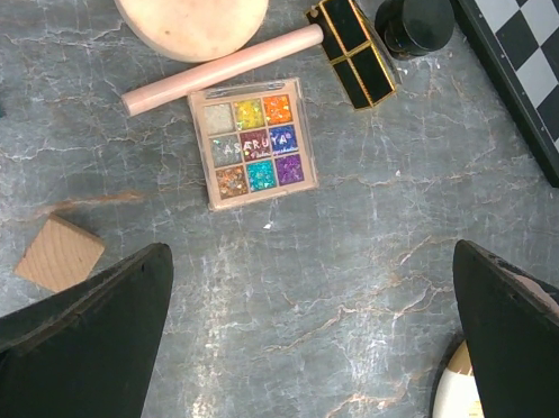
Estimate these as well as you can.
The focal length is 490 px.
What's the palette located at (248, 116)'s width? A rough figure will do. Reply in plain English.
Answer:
68 millimeters wide.
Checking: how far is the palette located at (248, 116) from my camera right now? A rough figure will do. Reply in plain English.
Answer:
Its depth is about 297 millimeters.
